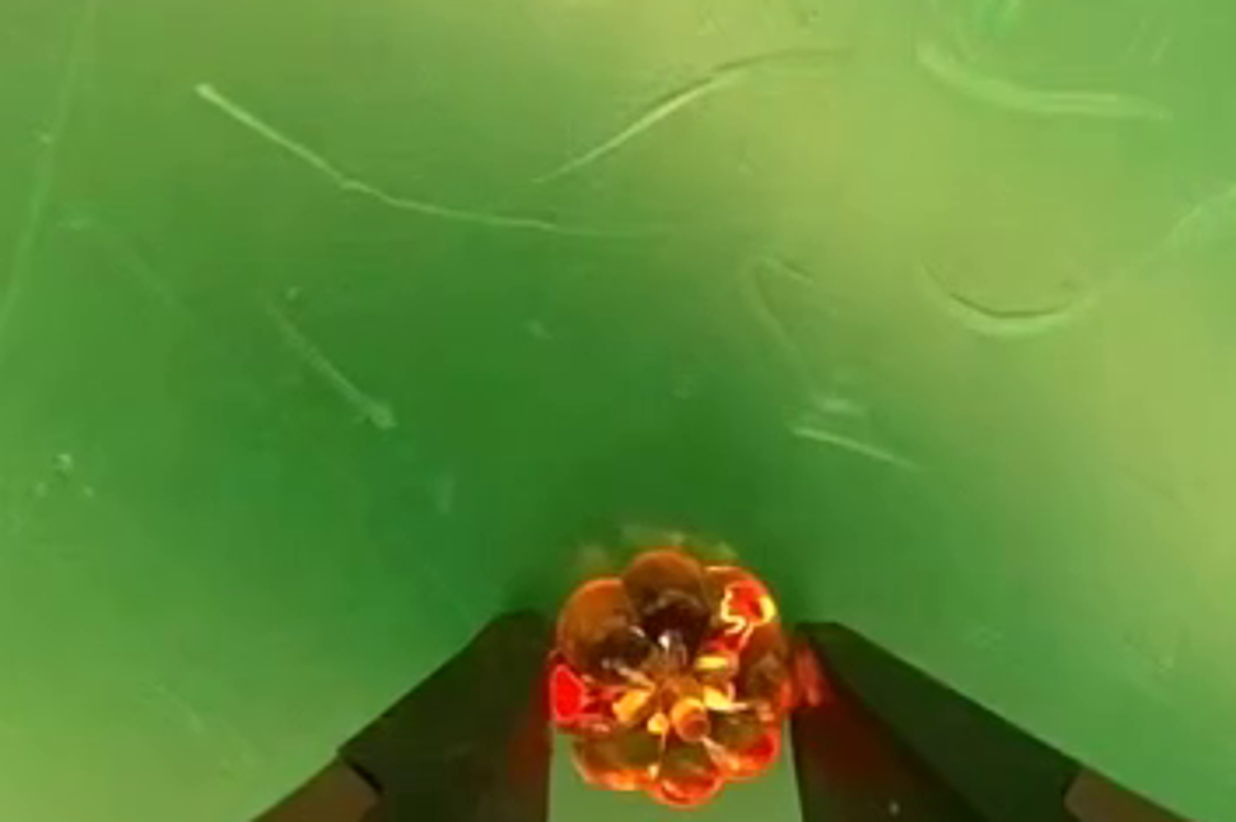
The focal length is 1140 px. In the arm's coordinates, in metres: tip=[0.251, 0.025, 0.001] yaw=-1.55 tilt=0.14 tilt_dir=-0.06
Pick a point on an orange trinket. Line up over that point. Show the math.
Orange trinket: pixel (670, 676)
Where the gripper would land: (680, 666)
Offset right in the picture ≈ -0.003 m
Offset up in the picture ≈ 0.004 m
Picture right, in the arm's axes = (cos(yaw), sin(yaw)) = (cos(-1.55), sin(-1.55)) = (0.021, -1.000)
Picture up, in the arm's axes = (-sin(yaw), cos(yaw)) = (1.000, 0.021)
Move = offset right × picture right + offset up × picture up = -0.003 × (0.021, -1.000) + 0.004 × (1.000, 0.021) = (0.004, 0.003) m
Goal = tip + move = (0.251, 0.025) + (0.004, 0.003) = (0.255, 0.028) m
Distance to move = √(0.004² + 0.003²) = 0.005 m
Already lined up (within 0.02 m)? 0.005 < 0.02, so yes
